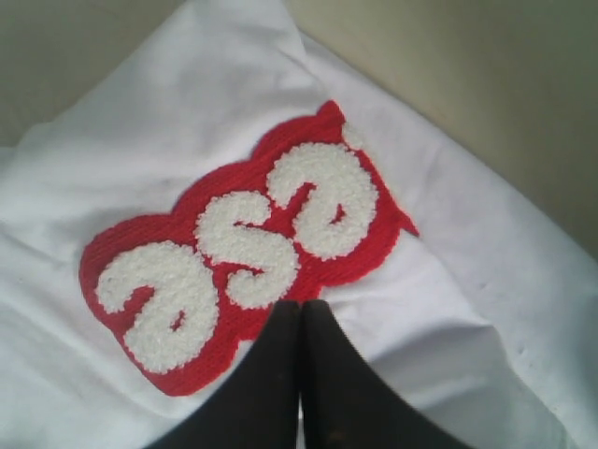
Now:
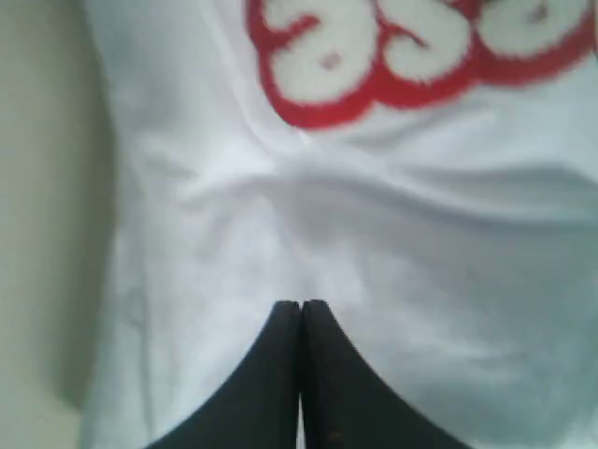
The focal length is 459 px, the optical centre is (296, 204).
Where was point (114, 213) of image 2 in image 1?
out of view
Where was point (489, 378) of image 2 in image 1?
hidden
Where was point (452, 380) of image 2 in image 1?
hidden
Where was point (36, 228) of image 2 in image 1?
out of view
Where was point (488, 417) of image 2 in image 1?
out of view
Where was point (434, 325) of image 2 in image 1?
hidden
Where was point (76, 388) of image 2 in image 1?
out of view
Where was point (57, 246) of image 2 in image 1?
out of view
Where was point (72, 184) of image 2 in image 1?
out of view
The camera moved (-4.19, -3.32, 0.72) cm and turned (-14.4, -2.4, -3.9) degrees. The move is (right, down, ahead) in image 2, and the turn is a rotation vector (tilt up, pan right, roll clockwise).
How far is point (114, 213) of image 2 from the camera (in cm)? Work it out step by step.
Same point in image 1: out of view, so can't triangulate
Depth by eye: about 19.6 cm
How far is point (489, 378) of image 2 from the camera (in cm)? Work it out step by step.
Same point in image 1: hidden, so can't triangulate
Depth by eye: about 20.4 cm
